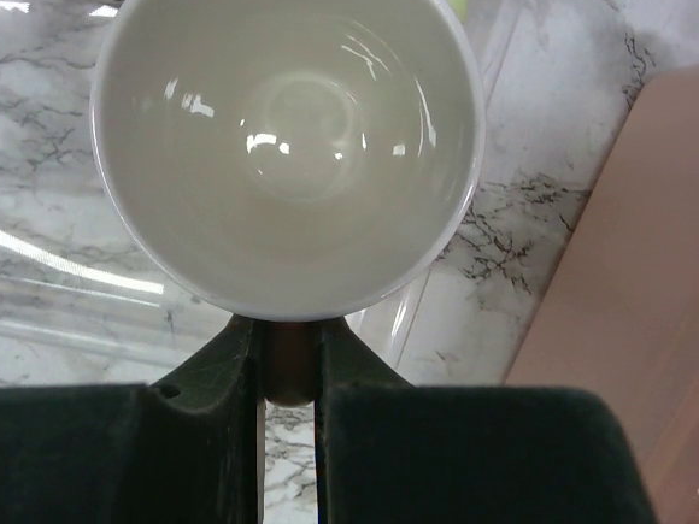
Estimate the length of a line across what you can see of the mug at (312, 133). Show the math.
Actual span ≈ 8.1 cm
Opposite edges: (93, 133), (483, 133)
Span in the image = 483 - 93 = 390 px
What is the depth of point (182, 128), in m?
0.114
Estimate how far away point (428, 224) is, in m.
0.109
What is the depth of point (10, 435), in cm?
3.2
